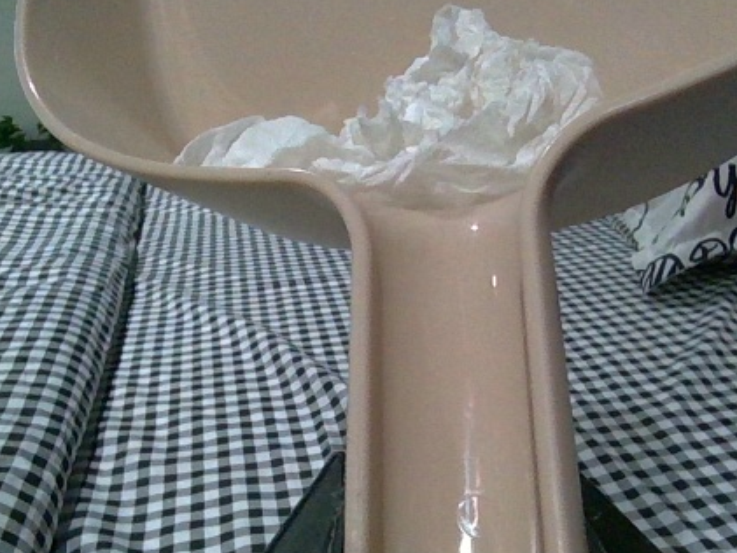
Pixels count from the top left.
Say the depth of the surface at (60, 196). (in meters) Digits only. 1.17
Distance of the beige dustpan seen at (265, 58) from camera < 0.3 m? yep
